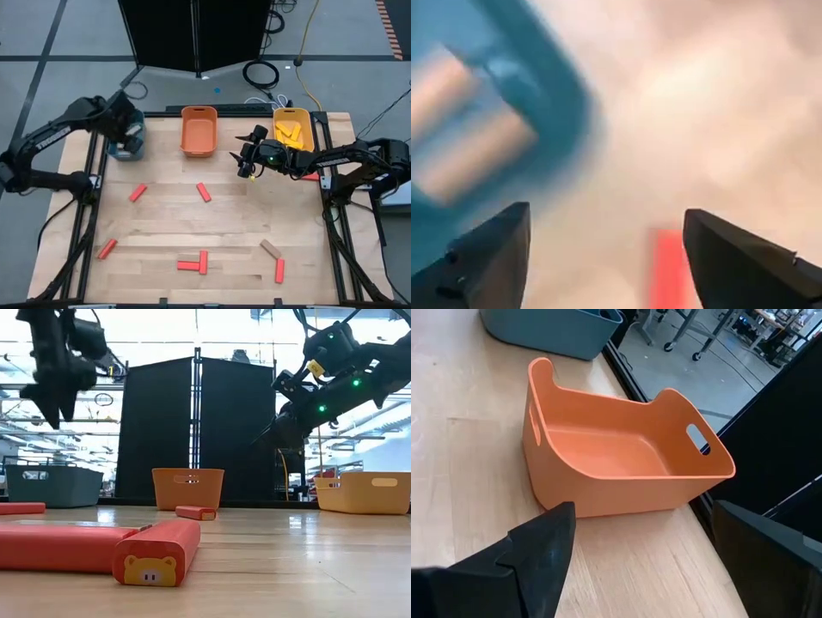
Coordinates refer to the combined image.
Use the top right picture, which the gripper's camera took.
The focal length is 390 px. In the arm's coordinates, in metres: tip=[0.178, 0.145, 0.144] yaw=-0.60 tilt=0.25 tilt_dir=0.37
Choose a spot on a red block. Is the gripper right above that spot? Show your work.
Red block: at (669, 280)
Going straight down, the gripper lands at: (564, 159)
Offset right in the image ~ 0.077 m
Offset up in the image ~ -0.094 m
Image right, in the arm's axes = (cos(yaw), sin(yaw)) = (cos(-0.60), sin(-0.60)) = (0.825, -0.565)
Image up, in the arm's axes = (-sin(yaw), cos(yaw)) = (0.565, 0.825)
Move = offset right * image right + offset up * image up = 0.077 * (0.825, -0.565) + (-0.094) * (0.565, 0.825) = (0.010, -0.121) m
Goal = tip + move = (0.178, 0.145) + (0.010, -0.121) = (0.188, 0.024) m
Length of the move = sqrt(0.010**2 + (-0.121)**2) = 0.121 m
Lined up (within 0.02 m)? 0.121 >= 0.02, so no
